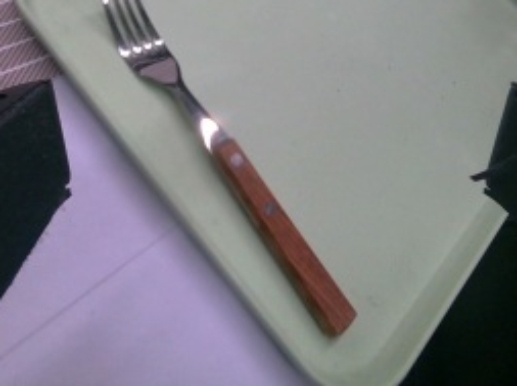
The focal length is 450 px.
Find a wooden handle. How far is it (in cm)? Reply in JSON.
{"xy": [327, 303], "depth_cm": 19.3}
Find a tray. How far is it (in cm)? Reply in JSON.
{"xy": [354, 33], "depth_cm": 30.0}
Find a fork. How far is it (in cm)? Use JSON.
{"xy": [144, 50], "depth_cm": 23.0}
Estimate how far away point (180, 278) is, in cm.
18.7
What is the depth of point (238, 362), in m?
0.179
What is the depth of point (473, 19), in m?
0.361
